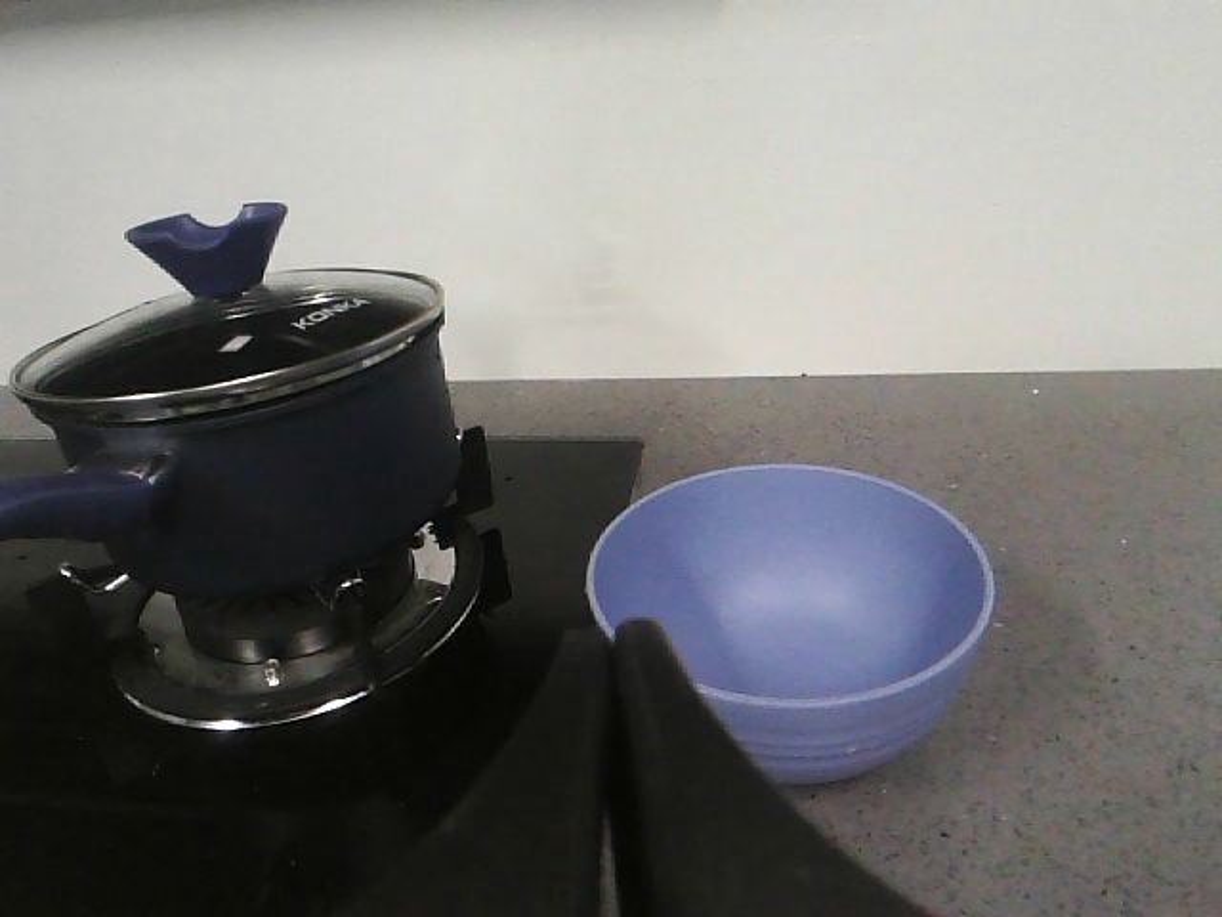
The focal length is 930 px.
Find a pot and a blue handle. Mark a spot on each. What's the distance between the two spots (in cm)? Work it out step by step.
Pot: at (252, 425), depth ≈ 34.3 cm
Blue handle: at (218, 262), depth ≈ 38.6 cm
Offset across the image ≈ 7.4 cm
Depth offset = 38.6 − 34.3 = 4.3 cm
Total distance = √(offset across the image² + depth offset²) = √(7.4² + 4.3²) = 8.6 cm
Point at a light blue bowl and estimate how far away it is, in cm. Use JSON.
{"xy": [821, 597], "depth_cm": 42.5}
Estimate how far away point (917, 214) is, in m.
0.611
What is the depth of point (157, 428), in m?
0.336
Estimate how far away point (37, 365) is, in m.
0.377
